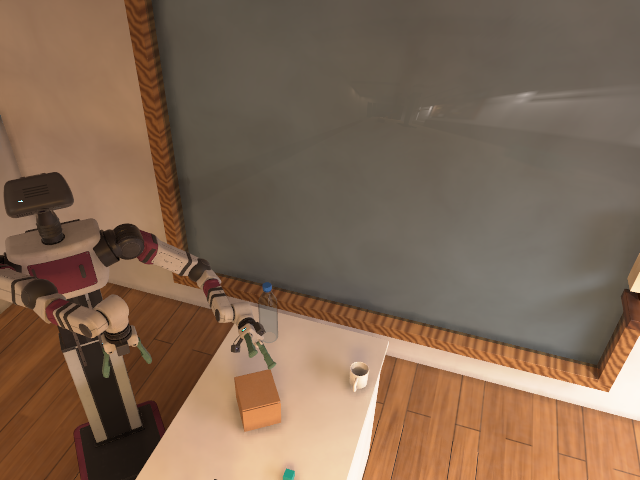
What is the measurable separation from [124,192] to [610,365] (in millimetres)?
2742

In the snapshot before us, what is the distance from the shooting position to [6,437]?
2.749m

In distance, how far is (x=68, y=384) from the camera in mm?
3021

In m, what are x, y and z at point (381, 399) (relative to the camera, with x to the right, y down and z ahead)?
(0.339, 0.880, 2.997)

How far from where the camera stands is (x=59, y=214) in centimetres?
346.6

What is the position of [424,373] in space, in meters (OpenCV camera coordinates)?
(0.606, 0.774, 3.151)

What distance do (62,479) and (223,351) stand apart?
3.882 ft

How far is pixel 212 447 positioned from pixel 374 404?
818 millimetres

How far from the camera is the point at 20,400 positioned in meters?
2.928

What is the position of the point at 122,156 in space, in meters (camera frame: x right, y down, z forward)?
(-1.097, -0.464, 3.018)

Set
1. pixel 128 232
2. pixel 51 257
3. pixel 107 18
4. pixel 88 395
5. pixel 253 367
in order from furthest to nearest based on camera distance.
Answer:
pixel 107 18 → pixel 88 395 → pixel 253 367 → pixel 128 232 → pixel 51 257

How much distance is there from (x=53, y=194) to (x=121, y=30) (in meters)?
1.347

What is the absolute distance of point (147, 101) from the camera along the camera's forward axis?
2.581 m

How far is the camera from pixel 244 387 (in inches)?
73.10

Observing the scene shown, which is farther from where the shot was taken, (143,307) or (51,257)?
(143,307)

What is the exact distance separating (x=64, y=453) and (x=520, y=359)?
233.1cm

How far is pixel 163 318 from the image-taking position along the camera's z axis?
3448 millimetres

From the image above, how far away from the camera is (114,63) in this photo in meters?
2.686

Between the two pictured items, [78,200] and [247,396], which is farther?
[78,200]

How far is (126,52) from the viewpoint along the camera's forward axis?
262.8 centimetres

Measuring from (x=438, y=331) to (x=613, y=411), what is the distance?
1055 millimetres

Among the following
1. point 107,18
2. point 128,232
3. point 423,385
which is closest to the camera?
point 128,232

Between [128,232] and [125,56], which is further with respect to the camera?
[125,56]
